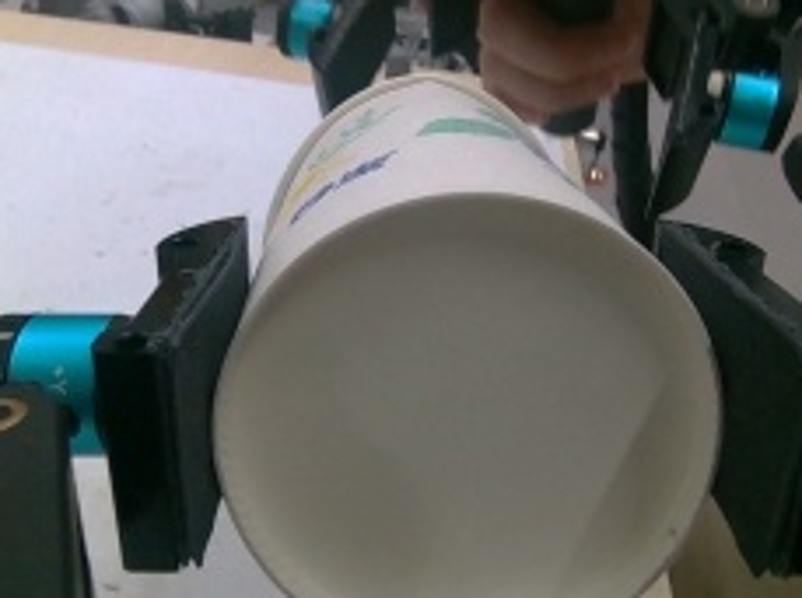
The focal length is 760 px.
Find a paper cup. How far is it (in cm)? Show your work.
Pixel: (467, 393)
Opposite edges: (267, 571), (614, 225)
Span in pixels = √((614 - 267)² + (571 - 225)²) = 490 px
True span ≈ 5.3 cm
Distance = focal length · true span / span in pixels = 760 · 5.3 / 490 = 8.2 cm
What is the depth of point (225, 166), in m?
0.418
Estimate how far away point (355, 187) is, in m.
0.088
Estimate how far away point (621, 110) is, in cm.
24.4
